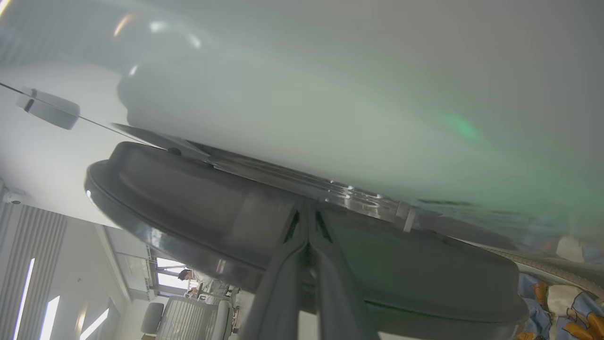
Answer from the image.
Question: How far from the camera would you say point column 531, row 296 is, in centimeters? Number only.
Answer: 40.2

